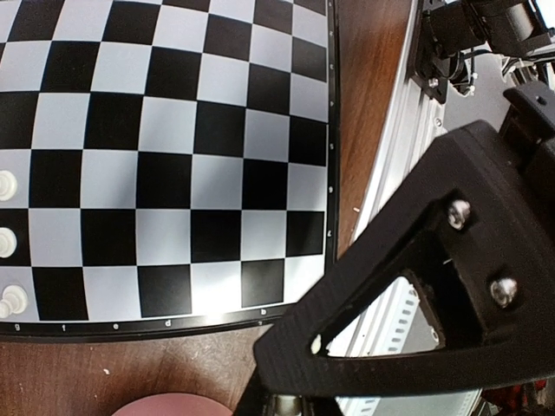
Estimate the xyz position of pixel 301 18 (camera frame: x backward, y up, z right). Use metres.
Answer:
(-0.188, 0.151, 0.012)

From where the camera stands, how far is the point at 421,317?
0.984 feet

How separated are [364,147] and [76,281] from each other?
0.237 m

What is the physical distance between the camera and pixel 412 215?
65 mm

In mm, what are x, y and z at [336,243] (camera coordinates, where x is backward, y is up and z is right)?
(-214, -20, 38)

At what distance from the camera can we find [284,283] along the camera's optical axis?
0.194m

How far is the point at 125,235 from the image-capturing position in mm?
142

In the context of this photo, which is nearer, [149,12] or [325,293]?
[325,293]

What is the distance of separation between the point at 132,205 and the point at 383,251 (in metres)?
0.132

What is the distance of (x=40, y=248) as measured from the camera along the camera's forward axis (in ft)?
0.387

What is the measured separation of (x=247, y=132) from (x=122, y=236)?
0.314ft

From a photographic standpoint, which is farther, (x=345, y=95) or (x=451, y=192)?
(x=345, y=95)

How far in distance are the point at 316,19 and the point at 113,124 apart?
0.169 m

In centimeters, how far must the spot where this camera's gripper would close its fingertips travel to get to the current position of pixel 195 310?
9.0

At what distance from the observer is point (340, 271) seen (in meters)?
0.072

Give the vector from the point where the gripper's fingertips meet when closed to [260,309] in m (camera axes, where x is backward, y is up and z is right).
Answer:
(-0.093, -0.009, -0.017)

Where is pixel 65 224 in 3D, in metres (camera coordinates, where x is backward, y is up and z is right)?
(-0.125, -0.004, -0.117)

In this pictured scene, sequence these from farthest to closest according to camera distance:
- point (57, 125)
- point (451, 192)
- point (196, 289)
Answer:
1. point (196, 289)
2. point (57, 125)
3. point (451, 192)

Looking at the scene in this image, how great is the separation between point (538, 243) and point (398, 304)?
25.5 cm

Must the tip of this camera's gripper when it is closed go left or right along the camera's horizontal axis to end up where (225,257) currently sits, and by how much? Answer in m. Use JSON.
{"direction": "left", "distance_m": 0.037}

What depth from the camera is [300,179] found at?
0.195 metres

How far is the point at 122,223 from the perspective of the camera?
0.464ft

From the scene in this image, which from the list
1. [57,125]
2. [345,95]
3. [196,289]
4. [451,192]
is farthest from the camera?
[345,95]

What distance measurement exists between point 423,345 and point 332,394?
0.320m

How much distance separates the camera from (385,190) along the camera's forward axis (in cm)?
26.1

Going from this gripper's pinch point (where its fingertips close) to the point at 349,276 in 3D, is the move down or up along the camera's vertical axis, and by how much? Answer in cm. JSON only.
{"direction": "up", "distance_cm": 3.8}

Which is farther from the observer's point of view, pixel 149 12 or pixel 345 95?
pixel 345 95
